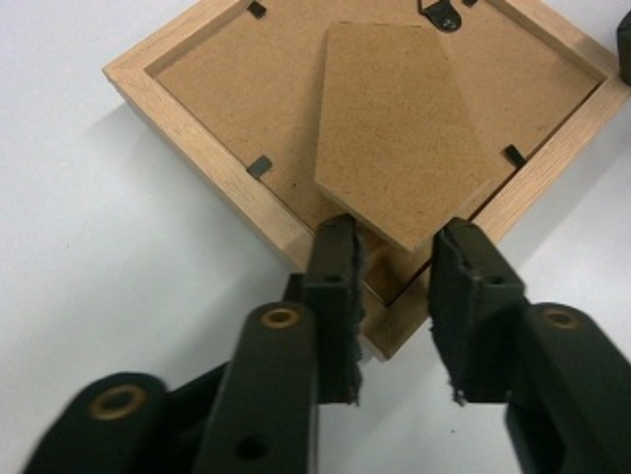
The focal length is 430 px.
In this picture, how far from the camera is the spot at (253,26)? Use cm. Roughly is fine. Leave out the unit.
14
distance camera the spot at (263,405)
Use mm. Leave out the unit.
54
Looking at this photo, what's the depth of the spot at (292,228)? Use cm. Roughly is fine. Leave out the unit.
11
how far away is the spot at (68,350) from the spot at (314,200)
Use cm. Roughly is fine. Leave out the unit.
9
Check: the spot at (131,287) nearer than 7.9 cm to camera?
no
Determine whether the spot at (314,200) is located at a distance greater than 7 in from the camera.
no
